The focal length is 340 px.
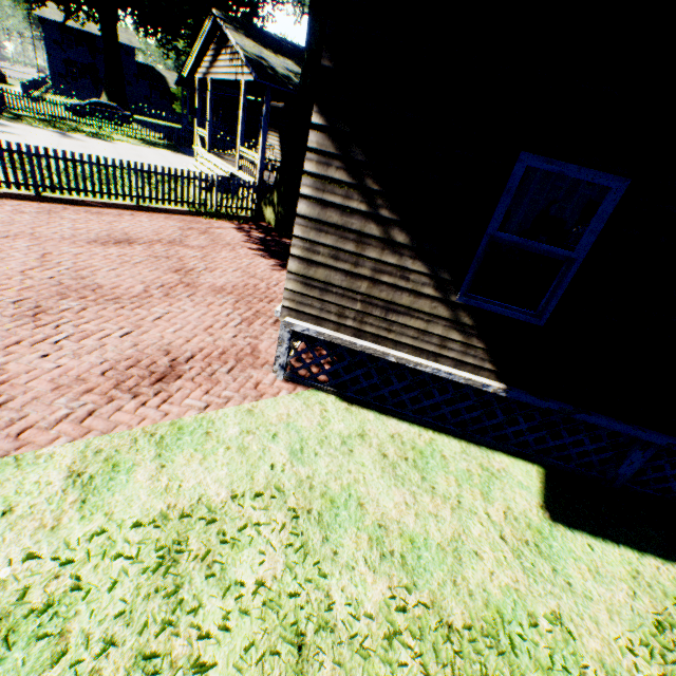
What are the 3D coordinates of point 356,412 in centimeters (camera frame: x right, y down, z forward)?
(27, 108, 490)

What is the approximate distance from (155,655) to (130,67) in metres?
68.2

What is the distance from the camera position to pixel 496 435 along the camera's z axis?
5.18 m

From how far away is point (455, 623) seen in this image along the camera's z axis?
9.48 feet

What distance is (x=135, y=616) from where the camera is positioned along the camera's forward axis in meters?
2.45

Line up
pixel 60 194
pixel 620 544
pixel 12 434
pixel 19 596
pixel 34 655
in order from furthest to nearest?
1. pixel 60 194
2. pixel 620 544
3. pixel 12 434
4. pixel 19 596
5. pixel 34 655

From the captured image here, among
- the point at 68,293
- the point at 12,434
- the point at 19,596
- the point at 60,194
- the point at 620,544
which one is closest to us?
the point at 19,596

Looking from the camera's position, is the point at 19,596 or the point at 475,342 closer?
the point at 19,596

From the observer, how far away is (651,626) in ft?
10.6

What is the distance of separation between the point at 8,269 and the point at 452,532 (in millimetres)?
8133

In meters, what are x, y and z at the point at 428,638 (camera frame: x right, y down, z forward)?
(0.72, 2.41, 2.71)

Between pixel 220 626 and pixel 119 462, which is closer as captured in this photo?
pixel 220 626

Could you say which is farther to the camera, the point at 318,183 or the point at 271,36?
the point at 271,36

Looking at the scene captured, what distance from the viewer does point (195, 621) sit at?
2510 millimetres

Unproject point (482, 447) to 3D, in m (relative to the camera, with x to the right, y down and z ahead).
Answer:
(2.08, 1.58, 4.88)

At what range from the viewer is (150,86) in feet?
167

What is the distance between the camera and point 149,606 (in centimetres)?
252

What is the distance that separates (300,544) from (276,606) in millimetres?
523

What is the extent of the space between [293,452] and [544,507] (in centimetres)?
319

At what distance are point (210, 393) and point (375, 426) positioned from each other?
2.30 m

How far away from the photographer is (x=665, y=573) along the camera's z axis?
3.79m

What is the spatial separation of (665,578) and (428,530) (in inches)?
108

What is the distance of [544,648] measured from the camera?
2.88m
